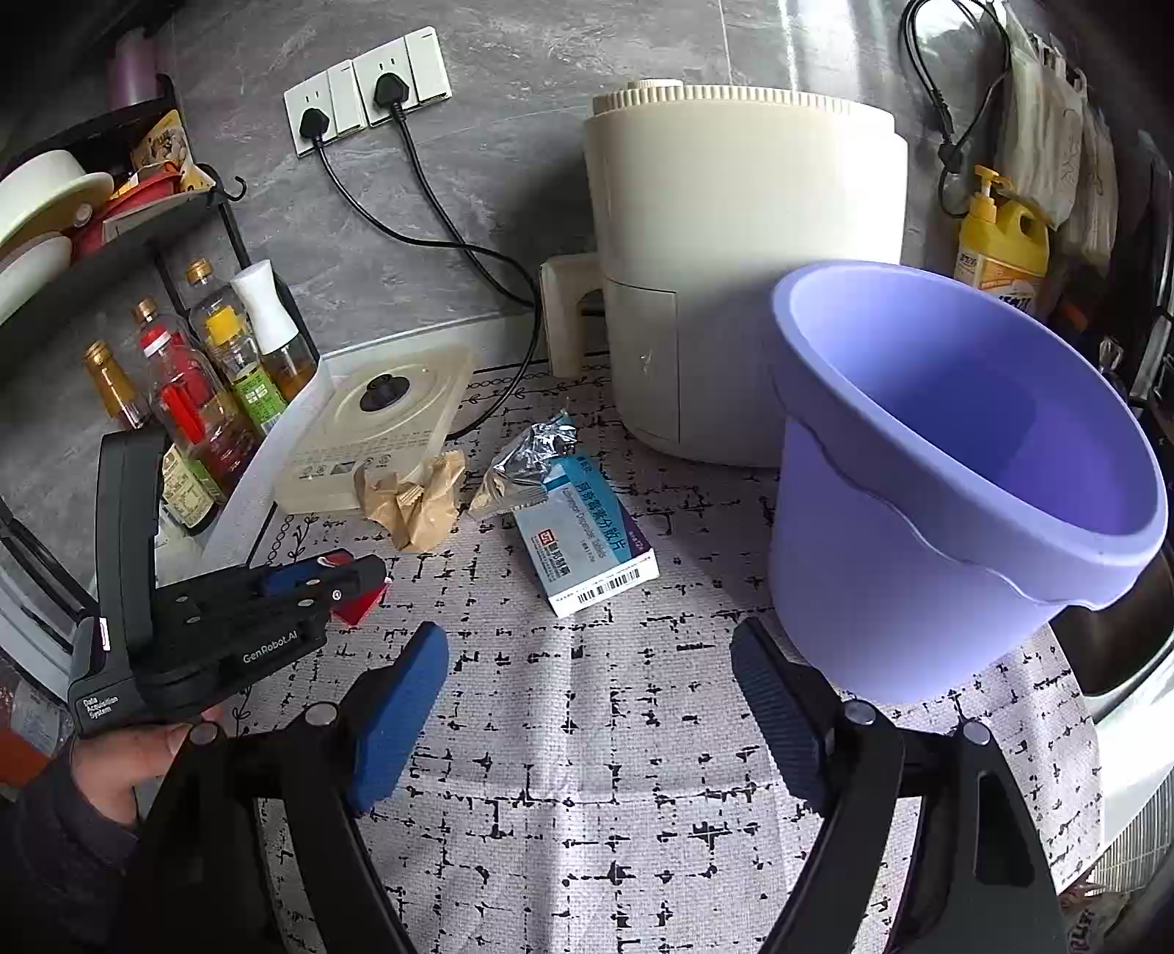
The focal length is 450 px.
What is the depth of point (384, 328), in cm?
46.3
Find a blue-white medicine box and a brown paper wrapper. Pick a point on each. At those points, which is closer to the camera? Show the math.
Blue-white medicine box: pixel (587, 543), depth ≈ 25.8 cm
Brown paper wrapper: pixel (418, 499), depth ≈ 29.4 cm
Comparison: 25.8 < 29.4
Closer to the camera: blue-white medicine box
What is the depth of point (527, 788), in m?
0.188
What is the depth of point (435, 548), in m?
0.307
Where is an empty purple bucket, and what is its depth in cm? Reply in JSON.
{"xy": [865, 588], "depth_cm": 13.5}
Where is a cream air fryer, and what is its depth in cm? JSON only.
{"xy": [734, 279], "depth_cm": 20.9}
